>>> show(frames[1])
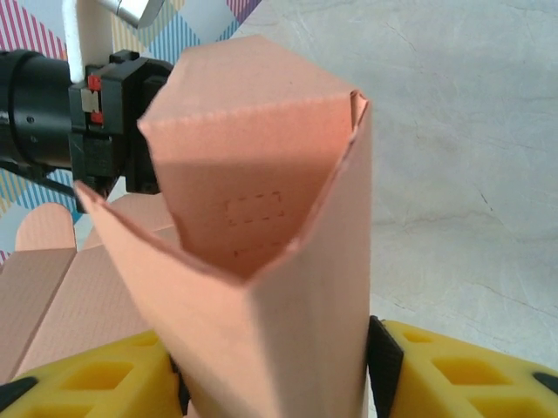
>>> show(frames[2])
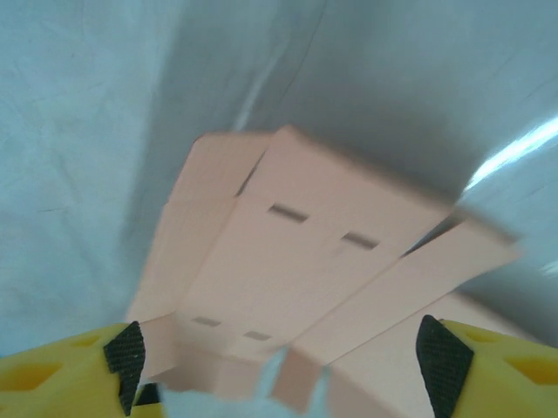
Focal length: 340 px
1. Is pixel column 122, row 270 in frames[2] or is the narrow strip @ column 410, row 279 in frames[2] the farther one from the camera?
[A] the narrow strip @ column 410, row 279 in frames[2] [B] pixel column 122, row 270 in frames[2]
B
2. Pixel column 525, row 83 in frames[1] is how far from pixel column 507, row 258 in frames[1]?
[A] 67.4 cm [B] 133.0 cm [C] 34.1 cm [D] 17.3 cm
D
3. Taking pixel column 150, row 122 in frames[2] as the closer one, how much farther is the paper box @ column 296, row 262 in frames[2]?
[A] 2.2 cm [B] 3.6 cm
B
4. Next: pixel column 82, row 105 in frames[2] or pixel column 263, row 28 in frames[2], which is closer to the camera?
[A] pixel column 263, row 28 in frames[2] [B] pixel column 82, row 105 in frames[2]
A
